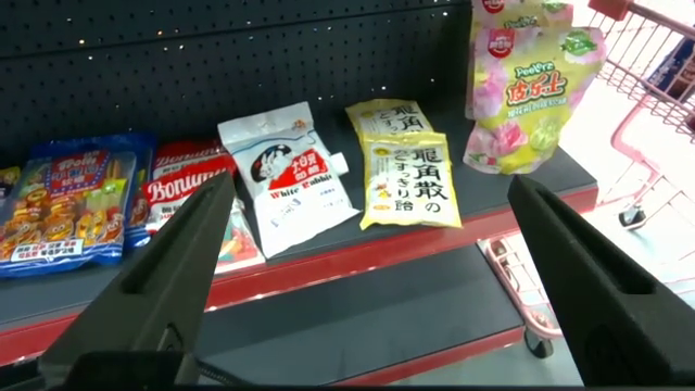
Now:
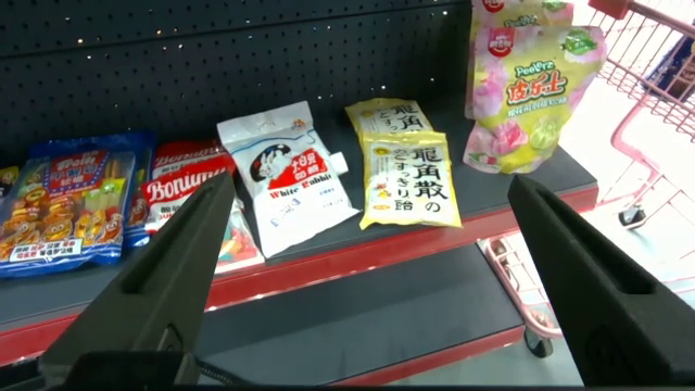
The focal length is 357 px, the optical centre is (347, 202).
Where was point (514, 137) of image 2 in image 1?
[514, 138]
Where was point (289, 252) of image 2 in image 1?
[290, 252]
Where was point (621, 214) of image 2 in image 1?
[621, 215]
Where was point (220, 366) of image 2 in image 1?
[221, 367]
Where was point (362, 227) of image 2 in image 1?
[362, 227]
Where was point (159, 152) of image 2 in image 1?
[159, 152]
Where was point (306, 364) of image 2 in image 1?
[307, 364]
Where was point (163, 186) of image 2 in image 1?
[164, 186]
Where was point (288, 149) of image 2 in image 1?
[288, 149]
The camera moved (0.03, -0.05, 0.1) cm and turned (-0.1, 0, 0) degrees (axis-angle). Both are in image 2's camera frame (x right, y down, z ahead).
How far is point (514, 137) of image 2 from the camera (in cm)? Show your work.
Match in image 1: (514, 138)
Lens distortion: small
With the camera's turn undone = (514, 138) rotated by (0.1, 0, 0) degrees = (514, 137)
Disparity in x = 514 - 514 = 0 px, too small to triangulate
Depth by eye ≈ 50.7 cm
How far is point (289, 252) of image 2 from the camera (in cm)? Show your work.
Match in image 1: (290, 252)
Lens distortion: small
With the camera's turn undone = (290, 252) rotated by (0.1, 0, 0) degrees = (290, 251)
Disparity in x = 290 - 289 = 1 px, too small to triangulate
Depth by eye ≈ 44.8 cm
